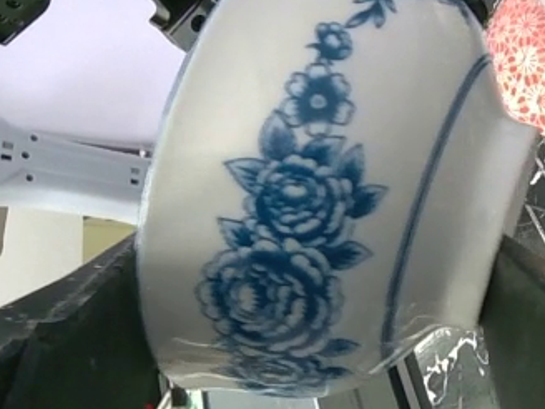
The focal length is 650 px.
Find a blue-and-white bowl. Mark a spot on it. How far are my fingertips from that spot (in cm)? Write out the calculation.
Where the fingertips would meet: at (316, 236), depth ~ 14.9 cm
Blue-and-white bowl: at (341, 168), depth ~ 11.0 cm
Forward = object depth - fingertip depth = 11.0 - 14.9 = -3.9 cm
Right of the fingertips ~ 0.5 cm
Down from the fingertips ~ -1.6 cm
Straight-line distance = sqrt(forward**2 + right**2 + down**2) = sqrt((-3.9)**2 + 0.5**2 + (-1.6)**2) = 4.2 cm
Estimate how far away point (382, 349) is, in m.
0.123
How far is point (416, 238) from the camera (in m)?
0.116
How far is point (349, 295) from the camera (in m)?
0.115
